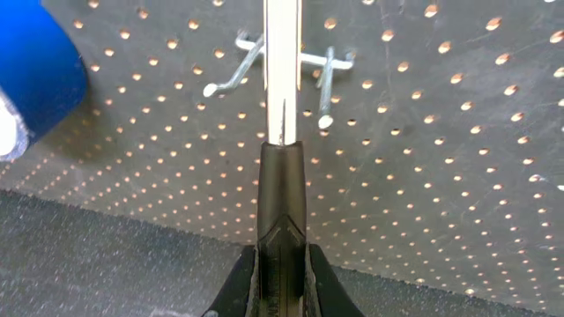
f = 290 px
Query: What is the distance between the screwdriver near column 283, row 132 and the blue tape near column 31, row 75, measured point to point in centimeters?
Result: The distance is about 14.0 cm.
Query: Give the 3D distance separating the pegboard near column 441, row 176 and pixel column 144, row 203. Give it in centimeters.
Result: Estimated: 26.5 cm.
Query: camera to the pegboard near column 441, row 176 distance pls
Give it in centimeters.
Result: Looks like 18.4 cm.
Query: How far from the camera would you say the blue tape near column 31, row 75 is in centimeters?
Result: Depth: 14.1 cm.
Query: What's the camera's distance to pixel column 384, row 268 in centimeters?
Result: I'd say 29.3 cm.
